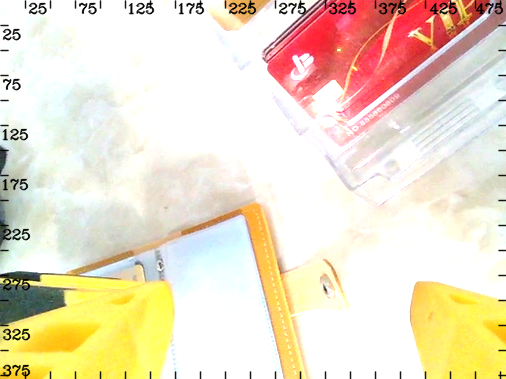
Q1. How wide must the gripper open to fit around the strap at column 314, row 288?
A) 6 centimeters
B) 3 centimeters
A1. B

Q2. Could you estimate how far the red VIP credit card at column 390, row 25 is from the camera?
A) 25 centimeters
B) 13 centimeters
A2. B

